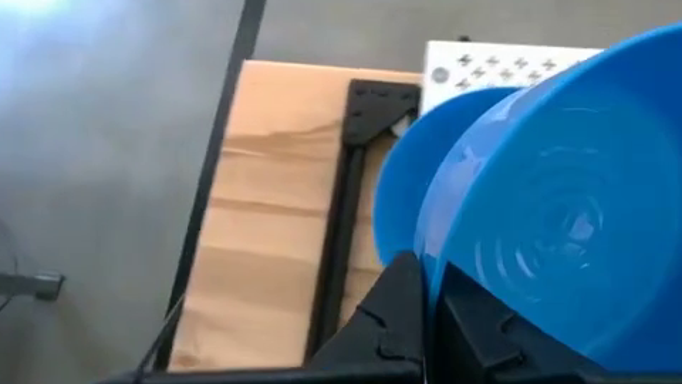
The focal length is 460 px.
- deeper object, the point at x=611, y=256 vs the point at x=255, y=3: the point at x=255, y=3
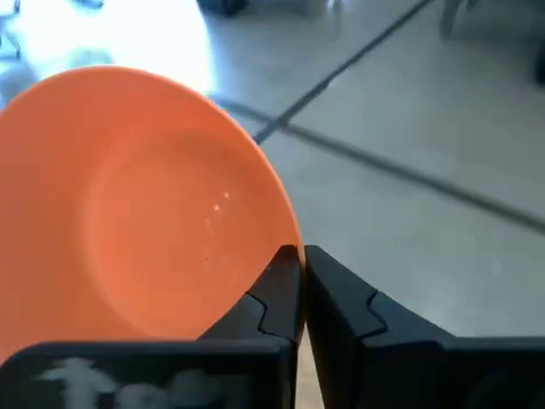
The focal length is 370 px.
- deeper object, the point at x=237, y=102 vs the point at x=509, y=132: the point at x=237, y=102
